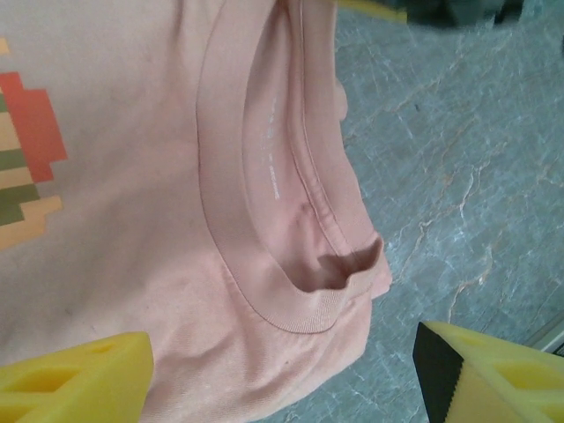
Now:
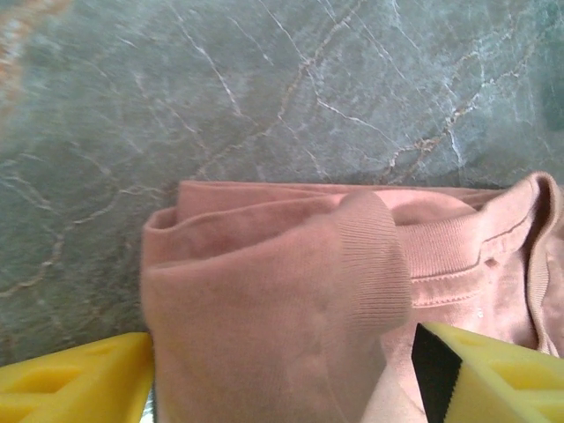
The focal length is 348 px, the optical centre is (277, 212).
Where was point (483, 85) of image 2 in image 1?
out of view
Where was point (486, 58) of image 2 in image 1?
out of view
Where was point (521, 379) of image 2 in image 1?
moved
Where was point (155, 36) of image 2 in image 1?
out of view
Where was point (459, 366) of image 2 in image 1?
on the gripper
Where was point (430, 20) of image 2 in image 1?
out of view
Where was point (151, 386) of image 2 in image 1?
out of view
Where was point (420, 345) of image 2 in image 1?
on the gripper
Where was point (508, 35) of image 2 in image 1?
out of view
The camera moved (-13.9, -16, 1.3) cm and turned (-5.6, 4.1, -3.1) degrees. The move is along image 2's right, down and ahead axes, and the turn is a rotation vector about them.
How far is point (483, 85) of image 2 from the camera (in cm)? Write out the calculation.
Same point in image 1: out of view, so can't triangulate
Depth ≈ 16.2 cm
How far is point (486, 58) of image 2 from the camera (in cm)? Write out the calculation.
Same point in image 1: out of view, so can't triangulate
Depth ≈ 16.1 cm
